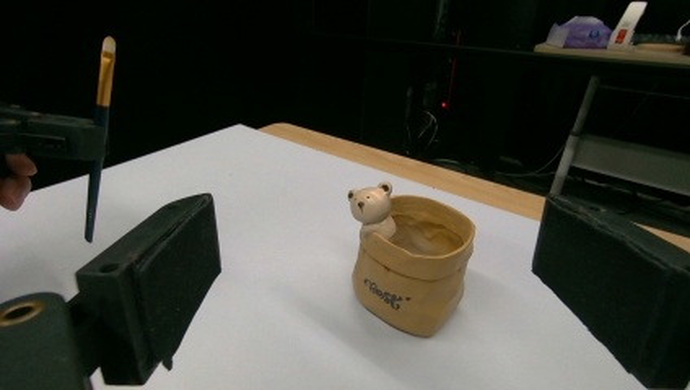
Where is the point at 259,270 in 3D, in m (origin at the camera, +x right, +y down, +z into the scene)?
(-0.076, 0.069, 0.319)

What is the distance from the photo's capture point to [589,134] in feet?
4.66

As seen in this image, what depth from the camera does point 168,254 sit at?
0.231 feet

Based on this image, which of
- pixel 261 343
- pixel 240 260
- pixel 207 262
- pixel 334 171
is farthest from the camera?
pixel 334 171

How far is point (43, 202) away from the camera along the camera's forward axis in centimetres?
41.7

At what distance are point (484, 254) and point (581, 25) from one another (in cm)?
100.1

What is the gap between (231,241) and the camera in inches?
14.08

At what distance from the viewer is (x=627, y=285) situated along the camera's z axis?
6.2cm

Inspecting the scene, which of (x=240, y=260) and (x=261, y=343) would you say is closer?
(x=261, y=343)

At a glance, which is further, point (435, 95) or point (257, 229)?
point (435, 95)

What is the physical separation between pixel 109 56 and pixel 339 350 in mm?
248

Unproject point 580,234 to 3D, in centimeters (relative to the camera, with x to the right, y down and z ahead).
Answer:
(4.9, 0.8, 7.2)

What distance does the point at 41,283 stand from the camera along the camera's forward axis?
308 millimetres

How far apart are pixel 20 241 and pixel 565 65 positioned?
3.657ft

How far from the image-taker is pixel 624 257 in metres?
0.06

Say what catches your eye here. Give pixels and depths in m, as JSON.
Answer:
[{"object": "cup", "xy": [415, 265], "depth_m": 0.219}]

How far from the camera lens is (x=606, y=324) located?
67mm

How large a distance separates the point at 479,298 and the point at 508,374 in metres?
0.07
